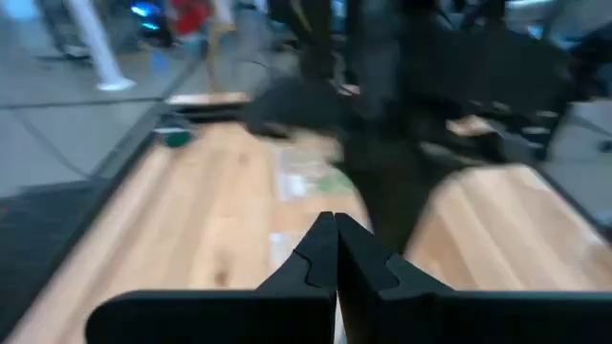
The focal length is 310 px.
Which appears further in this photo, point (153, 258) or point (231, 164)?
point (231, 164)

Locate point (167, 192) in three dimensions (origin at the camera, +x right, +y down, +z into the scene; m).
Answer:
(-0.231, 0.029, 0.506)

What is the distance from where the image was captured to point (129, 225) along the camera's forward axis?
45.1 centimetres

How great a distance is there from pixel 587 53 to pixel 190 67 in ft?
10.210

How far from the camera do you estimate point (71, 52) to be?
3425 millimetres

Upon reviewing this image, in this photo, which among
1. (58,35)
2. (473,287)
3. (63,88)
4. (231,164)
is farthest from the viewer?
(58,35)

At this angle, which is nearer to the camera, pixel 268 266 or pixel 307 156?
pixel 268 266

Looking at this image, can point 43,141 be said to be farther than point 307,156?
Yes

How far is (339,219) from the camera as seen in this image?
99 mm

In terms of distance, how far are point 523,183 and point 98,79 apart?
11.547 ft

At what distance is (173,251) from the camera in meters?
0.408

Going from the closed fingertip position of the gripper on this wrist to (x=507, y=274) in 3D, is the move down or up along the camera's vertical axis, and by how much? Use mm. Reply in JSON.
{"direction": "down", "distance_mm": 98}

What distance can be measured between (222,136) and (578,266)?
596 mm

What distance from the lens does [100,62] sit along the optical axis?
280.3 centimetres

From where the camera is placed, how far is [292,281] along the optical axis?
6.0 cm

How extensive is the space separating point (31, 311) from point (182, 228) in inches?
7.16

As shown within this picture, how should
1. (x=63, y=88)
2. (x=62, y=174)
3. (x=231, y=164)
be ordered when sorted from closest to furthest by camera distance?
(x=231, y=164), (x=62, y=174), (x=63, y=88)

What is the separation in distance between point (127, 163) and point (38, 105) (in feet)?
9.206

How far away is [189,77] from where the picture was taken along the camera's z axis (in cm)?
285.5

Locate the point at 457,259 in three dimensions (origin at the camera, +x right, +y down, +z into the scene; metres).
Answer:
(0.183, 0.104, 0.379)

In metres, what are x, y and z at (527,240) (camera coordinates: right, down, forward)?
(0.282, 0.084, 0.396)

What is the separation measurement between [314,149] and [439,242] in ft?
0.905

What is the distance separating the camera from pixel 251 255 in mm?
398

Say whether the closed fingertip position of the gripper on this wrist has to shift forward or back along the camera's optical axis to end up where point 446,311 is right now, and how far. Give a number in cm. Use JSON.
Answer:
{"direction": "back", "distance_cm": 7.2}

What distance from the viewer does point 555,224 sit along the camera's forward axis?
16.32 inches

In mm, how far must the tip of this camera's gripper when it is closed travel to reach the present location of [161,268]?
354

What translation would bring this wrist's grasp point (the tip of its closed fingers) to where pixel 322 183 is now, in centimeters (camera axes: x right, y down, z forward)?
(1.3, -0.4, 39.3)
